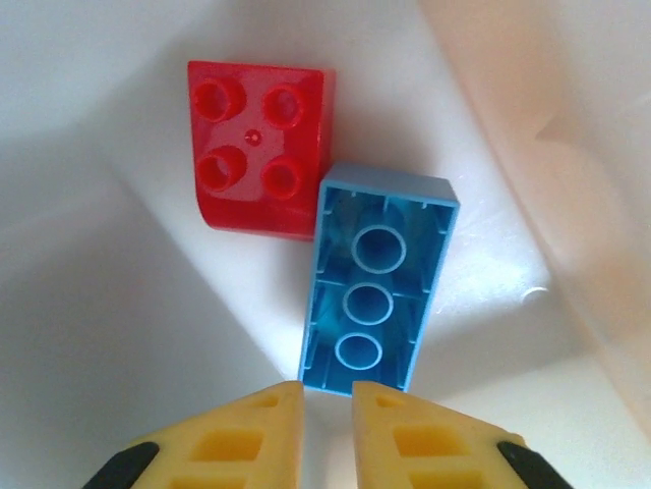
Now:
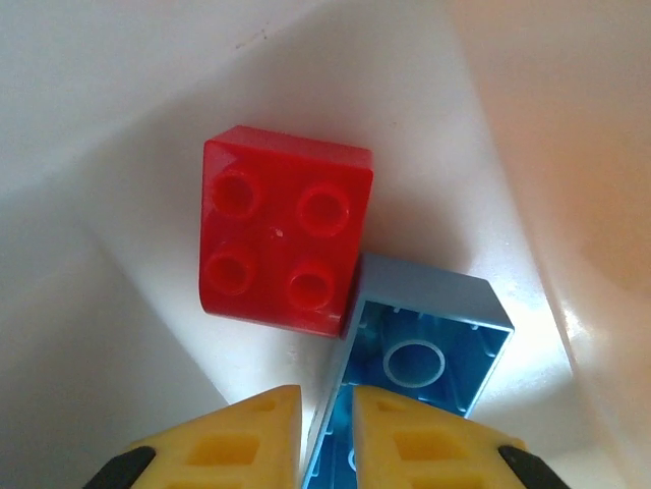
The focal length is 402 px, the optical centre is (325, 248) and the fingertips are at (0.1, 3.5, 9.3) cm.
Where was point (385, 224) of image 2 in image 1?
[358, 138]
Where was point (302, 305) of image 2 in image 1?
[275, 194]
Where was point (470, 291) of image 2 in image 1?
[427, 183]
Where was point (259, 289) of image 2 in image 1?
[240, 187]
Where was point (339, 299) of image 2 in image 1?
[308, 193]
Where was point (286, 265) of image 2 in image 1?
[259, 161]
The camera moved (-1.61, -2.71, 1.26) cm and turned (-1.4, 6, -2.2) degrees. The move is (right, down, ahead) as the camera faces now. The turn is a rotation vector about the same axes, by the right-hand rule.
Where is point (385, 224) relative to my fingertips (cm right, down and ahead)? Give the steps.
In image 1: (358, 138)
Lens distortion: small
Without the rotation = (358, 138) rotated by (1.4, -6, 2.2) degrees = (320, 128)
Disparity in y = 128 - 224 = -96 px
Pixels from centre = 128 - 248 = -120 px
Depth = (focal length * move down - pixels from centre * move ahead) / disparity = (402 * (-2.71) - (-120) * 1.26) / (-96) = (-1089.42 - (-151.2)) / (-96) = -938.22 / (-96) = 9.8 cm
Right of the camera = (x - centre x) * depth / focal length = (385 - 325) * 9.8 / 402 = 1.5 cm
Down from the camera = (y - centre y) * depth / focal length = (224 - 248) * 9.8 / 402 = -0.6 cm
Offset = (right, down, depth) - fingertips = (1.5, -0.6, 9.8) - (0.1, 3.5, 9.3) = (1.4, -4.1, 0.5) cm
Between the fingers? no
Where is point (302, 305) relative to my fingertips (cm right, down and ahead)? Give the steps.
In image 1: (275, 194)
Lens distortion: small
Without the rotation = (275, 194) rotated by (1.4, -6, 2.2) degrees = (234, 180)
Disparity in y = 180 - 305 = -125 px
Pixels from centre = 180 - 248 = -68 px
Depth = (focal length * move down - pixels from centre * move ahead) / disparity = (402 * (-2.71) - (-68) * 1.26) / (-125) = (-1089.42 - (-85.68)) / (-125) = -1003.74 / (-125) = 8.0 cm
Right of the camera = (x - centre x) * depth / focal length = (302 - 325) * 8.0 / 402 = -0.5 cm
Down from the camera = (y - centre y) * depth / focal length = (305 - 248) * 8.0 / 402 = 1.1 cm
Offset = (right, down, depth) - fingertips = (-0.5, 1.1, 8.0) - (0.1, 3.5, 9.3) = (-0.6, -2.4, -1.3) cm
Between the fingers? no
